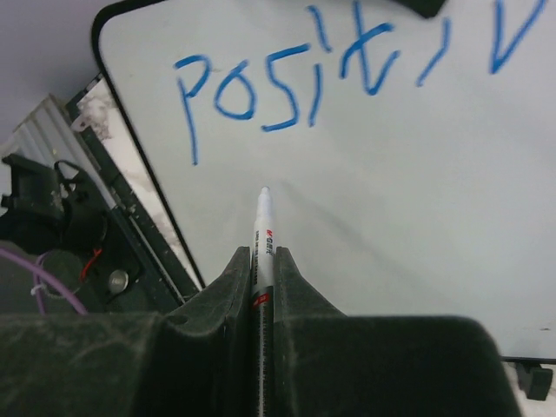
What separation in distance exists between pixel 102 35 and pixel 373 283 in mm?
251

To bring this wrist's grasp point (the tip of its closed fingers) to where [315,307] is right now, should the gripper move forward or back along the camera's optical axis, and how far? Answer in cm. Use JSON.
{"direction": "back", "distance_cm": 6.4}

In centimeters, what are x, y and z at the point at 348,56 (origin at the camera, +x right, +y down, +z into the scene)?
(3.8, -8.6, 18.9)

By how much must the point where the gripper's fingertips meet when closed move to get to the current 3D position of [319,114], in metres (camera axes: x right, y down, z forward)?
(0.030, -0.079, 0.061)

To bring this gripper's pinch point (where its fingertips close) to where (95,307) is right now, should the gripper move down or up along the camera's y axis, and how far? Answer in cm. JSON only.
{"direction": "down", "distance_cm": 10.5}

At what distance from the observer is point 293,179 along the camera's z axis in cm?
23.6

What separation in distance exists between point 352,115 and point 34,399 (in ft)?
0.663

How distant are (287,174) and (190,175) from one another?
0.073m

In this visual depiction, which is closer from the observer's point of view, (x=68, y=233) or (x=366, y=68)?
(x=366, y=68)

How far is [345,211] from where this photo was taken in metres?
0.240

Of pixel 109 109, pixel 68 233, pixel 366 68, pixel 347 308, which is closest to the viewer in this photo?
pixel 366 68

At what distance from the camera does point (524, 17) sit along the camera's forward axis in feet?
0.533

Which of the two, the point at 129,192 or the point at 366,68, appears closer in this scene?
the point at 366,68

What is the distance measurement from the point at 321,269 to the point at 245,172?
9.7 cm

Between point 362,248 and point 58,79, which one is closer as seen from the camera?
point 362,248

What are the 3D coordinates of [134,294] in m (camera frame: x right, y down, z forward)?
(-0.182, 0.105, 0.422)

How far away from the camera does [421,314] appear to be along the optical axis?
0.268 metres

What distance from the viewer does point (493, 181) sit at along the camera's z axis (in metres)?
0.207

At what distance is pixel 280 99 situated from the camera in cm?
21.1

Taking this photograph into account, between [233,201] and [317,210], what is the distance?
63 mm

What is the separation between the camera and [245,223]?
26.3 cm

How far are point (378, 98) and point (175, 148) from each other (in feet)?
0.463

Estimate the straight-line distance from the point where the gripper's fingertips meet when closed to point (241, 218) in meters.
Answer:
0.116

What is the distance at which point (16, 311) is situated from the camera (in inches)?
18.55

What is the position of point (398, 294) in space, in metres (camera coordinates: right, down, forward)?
(0.092, 0.066, 0.264)

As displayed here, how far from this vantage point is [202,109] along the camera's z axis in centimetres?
22.5

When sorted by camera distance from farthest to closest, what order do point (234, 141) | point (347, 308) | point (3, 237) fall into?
point (3, 237), point (347, 308), point (234, 141)
